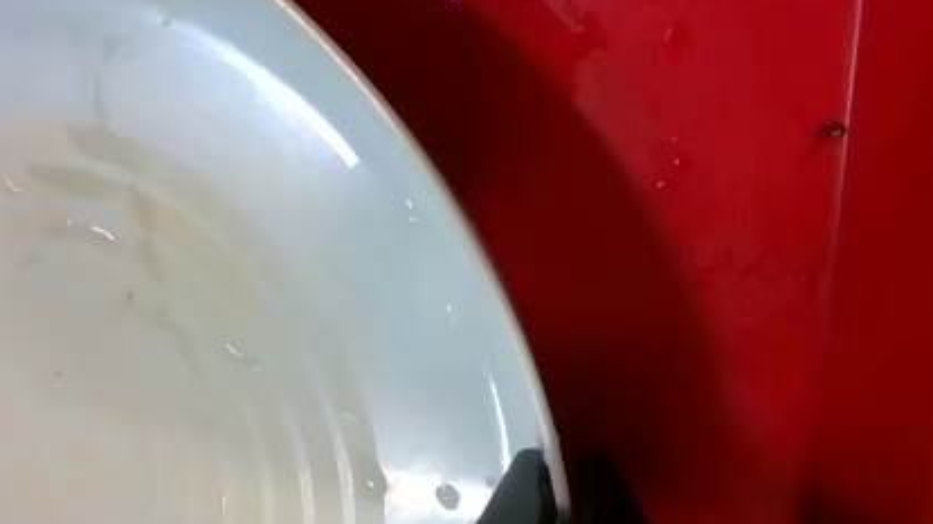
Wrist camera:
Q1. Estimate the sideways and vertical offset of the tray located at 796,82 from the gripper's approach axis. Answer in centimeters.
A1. You'd move 2.7 cm right and 5.0 cm up.

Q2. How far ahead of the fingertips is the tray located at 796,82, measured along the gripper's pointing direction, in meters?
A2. 0.011 m forward.

